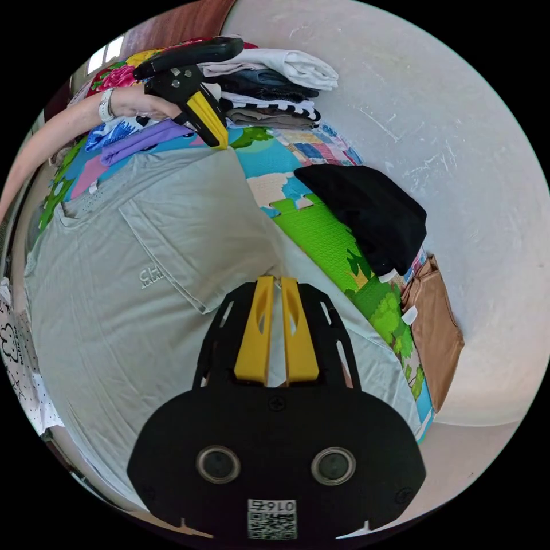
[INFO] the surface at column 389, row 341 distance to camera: 31 centimeters
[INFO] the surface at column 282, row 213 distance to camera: 32 centimeters
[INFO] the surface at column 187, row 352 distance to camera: 20 centimeters
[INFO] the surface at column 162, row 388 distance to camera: 17 centimeters
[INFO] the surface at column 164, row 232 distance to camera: 23 centimeters
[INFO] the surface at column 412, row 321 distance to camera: 33 centimeters
